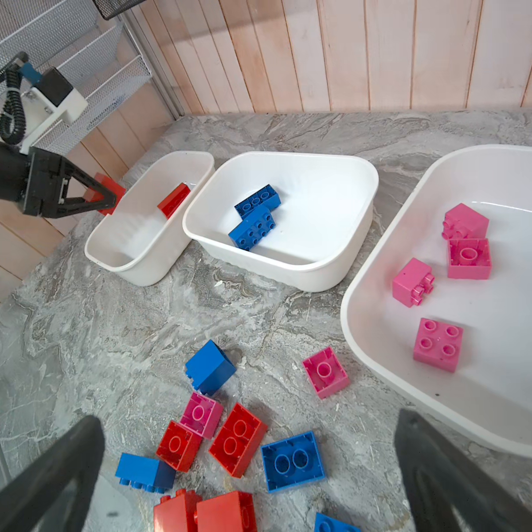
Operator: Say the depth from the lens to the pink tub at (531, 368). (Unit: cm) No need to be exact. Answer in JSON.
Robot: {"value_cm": 23}
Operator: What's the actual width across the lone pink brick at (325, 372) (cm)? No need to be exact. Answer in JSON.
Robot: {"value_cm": 3}
